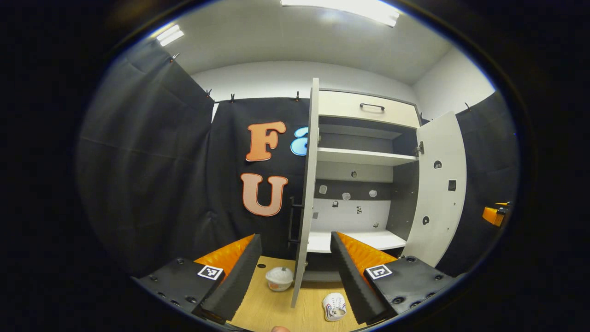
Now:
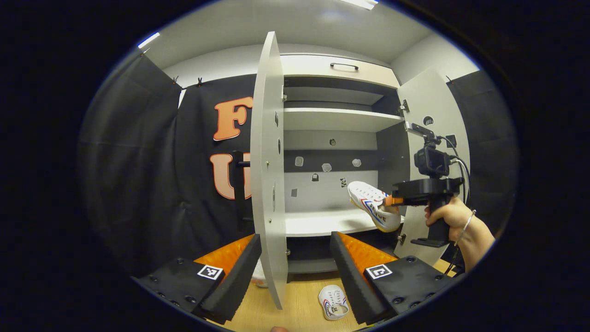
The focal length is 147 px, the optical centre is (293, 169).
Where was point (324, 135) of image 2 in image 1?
[347, 167]
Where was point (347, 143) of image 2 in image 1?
[366, 175]
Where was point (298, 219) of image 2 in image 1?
[316, 237]
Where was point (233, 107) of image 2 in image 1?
[265, 130]
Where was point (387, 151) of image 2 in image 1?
[401, 185]
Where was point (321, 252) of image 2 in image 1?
[331, 266]
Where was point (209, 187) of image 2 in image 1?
[236, 201]
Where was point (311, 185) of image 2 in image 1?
[331, 210]
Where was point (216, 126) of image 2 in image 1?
[249, 146]
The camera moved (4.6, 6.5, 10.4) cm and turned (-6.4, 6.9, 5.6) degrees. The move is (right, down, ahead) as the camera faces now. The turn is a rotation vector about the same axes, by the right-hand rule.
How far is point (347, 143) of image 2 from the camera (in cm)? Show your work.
In image 1: (366, 175)
Lens distortion: too large to triangulate
Depth by eye ≈ 70.2 cm
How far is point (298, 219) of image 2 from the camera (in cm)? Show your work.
In image 1: (316, 237)
Lens distortion: too large to triangulate
Depth by eye ≈ 54.8 cm
